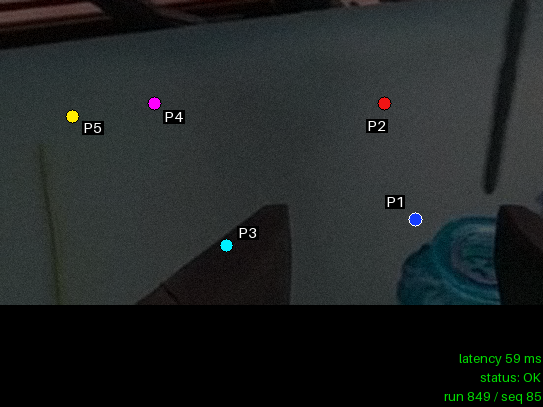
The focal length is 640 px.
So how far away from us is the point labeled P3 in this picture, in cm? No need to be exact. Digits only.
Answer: 9
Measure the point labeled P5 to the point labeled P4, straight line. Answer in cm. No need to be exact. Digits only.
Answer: 6
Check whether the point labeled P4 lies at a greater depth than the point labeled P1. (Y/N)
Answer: Y
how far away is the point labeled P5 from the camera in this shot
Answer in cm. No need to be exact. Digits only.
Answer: 50
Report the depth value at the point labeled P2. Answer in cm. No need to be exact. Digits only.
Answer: 50
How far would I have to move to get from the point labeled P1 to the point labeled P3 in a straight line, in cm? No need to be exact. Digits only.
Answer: 33
